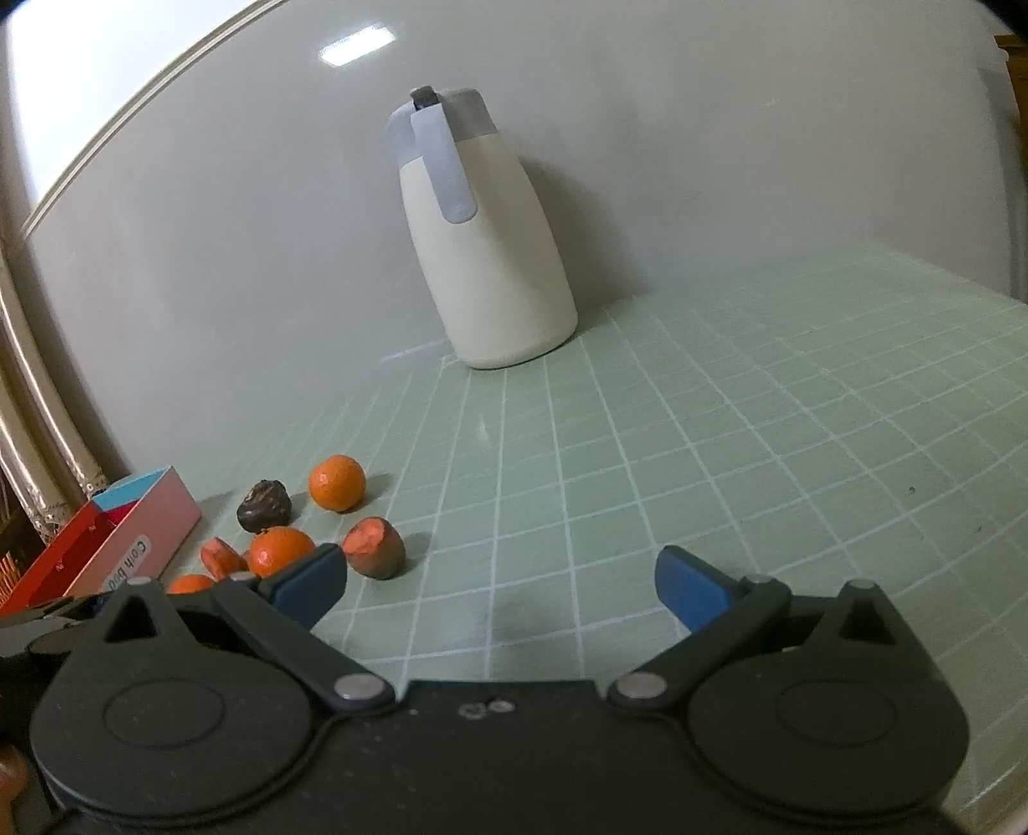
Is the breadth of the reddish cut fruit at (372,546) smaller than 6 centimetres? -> Yes
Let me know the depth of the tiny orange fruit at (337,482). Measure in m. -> 0.291 metres
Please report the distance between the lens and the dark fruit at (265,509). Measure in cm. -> 30.9 centimetres
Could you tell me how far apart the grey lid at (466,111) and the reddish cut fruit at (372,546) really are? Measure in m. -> 0.352 metres
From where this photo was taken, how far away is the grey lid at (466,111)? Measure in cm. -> 33.9 centimetres
